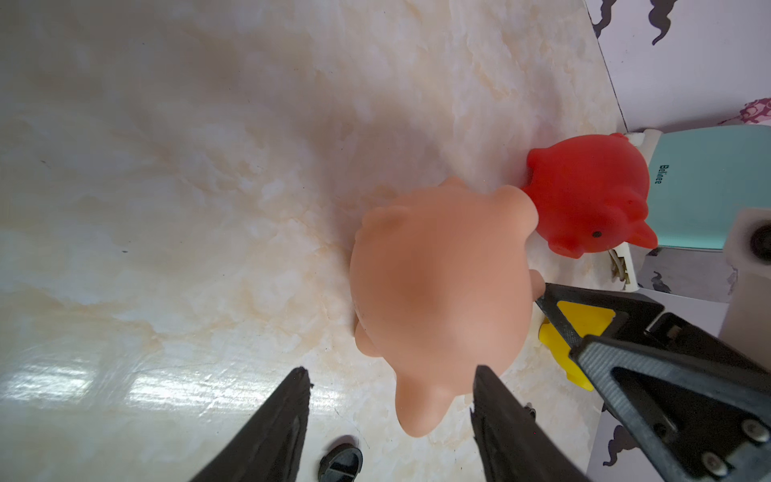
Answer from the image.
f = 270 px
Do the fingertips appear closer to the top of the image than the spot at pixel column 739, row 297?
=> No.
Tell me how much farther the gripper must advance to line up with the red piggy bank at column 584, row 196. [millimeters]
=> The along-axis distance from the fingertips to the red piggy bank at column 584, row 196 works out to 173 mm.
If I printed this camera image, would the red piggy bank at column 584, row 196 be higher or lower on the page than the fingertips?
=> In the camera image, the red piggy bank at column 584, row 196 appears higher than the fingertips.
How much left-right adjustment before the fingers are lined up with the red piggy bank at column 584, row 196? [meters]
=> The lateral offset of the red piggy bank at column 584, row 196 from the gripper fingertips is 0.180 m to the right.
